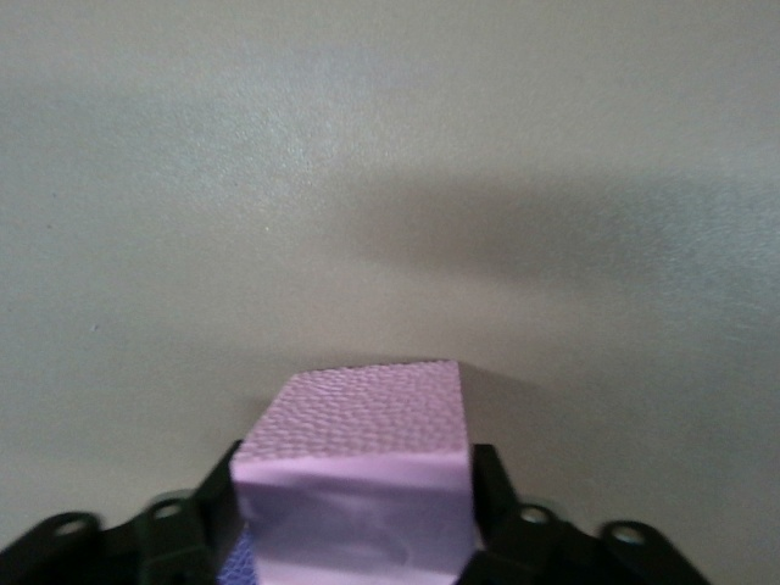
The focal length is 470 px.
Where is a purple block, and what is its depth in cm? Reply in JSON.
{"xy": [350, 472], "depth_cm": 11.2}
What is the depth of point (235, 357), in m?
0.174
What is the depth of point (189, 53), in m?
0.152
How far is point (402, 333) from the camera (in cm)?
16.7
